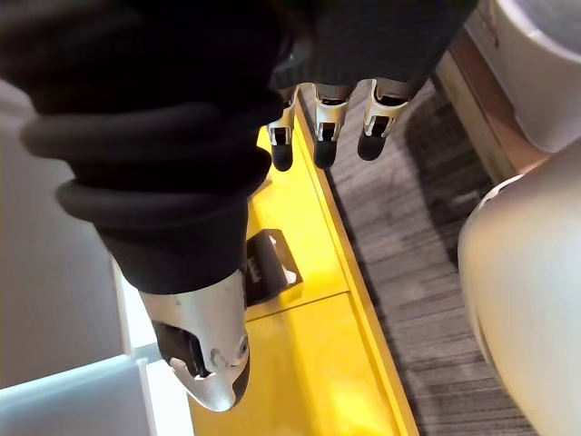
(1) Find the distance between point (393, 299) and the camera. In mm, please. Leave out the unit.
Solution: 606
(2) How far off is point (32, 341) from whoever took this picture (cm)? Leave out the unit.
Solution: 70.1
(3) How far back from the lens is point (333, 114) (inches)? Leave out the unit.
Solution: 6.2
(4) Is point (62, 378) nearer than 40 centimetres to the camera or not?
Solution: no
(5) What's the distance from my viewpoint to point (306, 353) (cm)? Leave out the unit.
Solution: 46.9
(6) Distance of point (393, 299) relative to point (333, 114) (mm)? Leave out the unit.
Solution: 545
